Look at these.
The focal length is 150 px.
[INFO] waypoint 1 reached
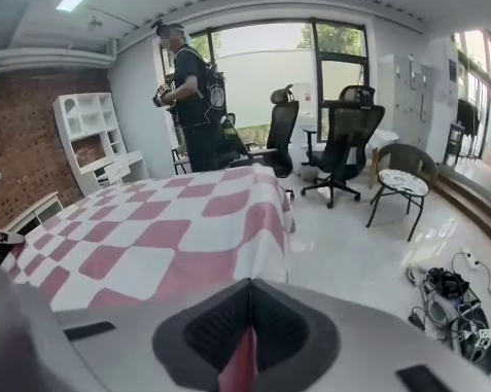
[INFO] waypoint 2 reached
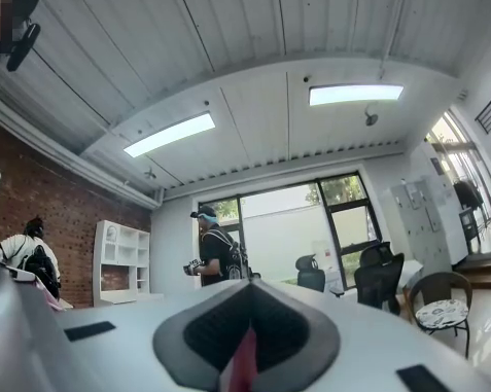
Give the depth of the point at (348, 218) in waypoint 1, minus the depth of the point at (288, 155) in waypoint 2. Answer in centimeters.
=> -153.4
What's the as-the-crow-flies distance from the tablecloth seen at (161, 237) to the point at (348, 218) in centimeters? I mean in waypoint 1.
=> 156.0
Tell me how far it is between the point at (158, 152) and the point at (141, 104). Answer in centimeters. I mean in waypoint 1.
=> 97.6
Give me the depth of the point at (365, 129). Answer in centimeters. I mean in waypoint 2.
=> 219.6
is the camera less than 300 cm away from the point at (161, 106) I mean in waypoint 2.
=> yes
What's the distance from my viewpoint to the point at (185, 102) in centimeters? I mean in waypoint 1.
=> 104.7
